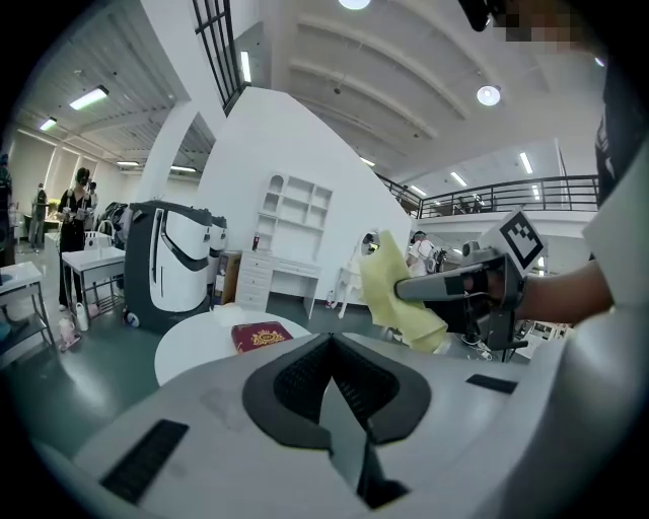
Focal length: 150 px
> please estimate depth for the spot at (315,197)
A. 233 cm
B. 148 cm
A
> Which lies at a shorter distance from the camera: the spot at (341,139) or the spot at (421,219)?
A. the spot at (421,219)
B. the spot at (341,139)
B
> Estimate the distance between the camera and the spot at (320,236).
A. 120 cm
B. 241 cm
B
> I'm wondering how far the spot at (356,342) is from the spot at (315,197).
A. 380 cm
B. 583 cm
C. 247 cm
C
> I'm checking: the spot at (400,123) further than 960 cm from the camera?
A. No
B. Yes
A
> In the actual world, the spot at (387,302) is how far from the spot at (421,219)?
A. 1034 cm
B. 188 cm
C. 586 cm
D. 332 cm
C
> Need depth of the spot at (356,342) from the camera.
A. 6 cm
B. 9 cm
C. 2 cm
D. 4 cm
B
